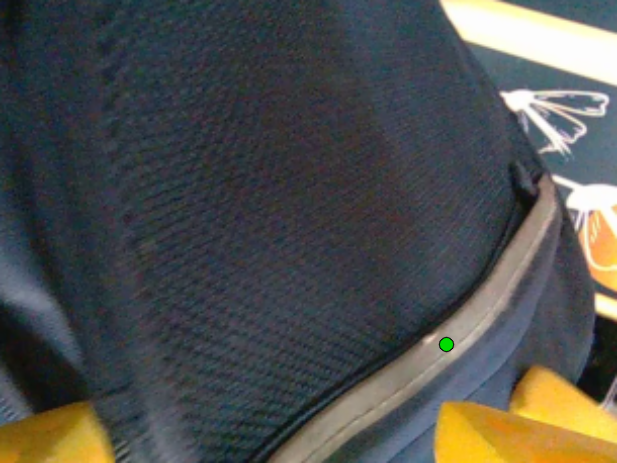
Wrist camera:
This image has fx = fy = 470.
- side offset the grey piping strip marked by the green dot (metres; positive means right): 0.040
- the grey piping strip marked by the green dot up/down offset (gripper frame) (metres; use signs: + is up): 0.006
